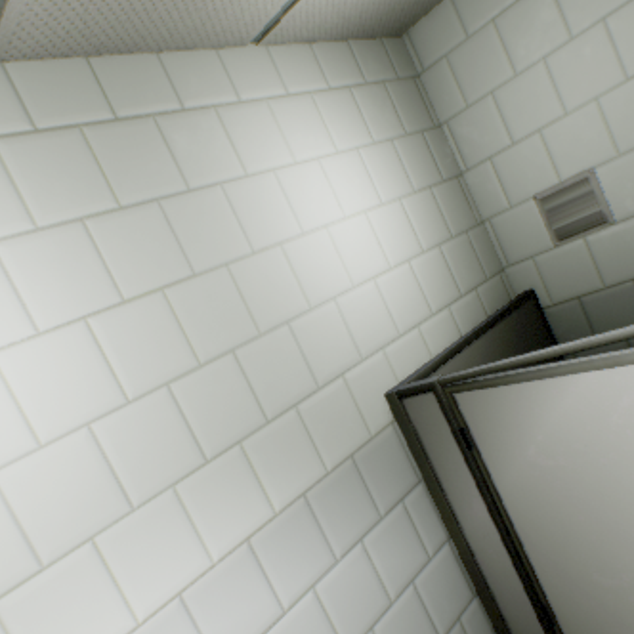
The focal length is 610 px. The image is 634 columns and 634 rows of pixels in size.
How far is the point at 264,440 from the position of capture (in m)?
1.84

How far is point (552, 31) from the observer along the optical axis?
2591mm

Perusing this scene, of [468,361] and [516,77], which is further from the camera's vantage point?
[516,77]

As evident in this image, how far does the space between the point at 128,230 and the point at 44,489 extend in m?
0.75

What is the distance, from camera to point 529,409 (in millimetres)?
1758

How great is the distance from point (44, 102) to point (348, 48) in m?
1.42

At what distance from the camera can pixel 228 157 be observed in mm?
2076

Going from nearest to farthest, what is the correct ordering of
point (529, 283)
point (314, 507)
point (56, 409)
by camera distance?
point (56, 409), point (314, 507), point (529, 283)

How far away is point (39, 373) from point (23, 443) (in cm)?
18

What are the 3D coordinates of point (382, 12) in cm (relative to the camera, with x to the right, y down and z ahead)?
(26, -121, 260)

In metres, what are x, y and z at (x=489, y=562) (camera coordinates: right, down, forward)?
(0.61, 0.88, 2.10)

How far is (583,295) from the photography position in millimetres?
2831

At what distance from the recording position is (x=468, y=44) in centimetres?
282

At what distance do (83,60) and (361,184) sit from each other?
3.62ft

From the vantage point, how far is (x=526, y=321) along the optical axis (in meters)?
2.84

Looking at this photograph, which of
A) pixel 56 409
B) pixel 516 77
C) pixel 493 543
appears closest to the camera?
pixel 56 409

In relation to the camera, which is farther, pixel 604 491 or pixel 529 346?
pixel 529 346

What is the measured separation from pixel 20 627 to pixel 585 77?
270 cm

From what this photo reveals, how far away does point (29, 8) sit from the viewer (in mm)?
1514

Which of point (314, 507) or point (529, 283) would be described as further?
point (529, 283)

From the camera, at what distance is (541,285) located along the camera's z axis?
295cm

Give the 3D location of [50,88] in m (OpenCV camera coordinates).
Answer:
(-0.73, -0.61, 1.73)

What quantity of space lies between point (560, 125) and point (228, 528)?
84.1 inches
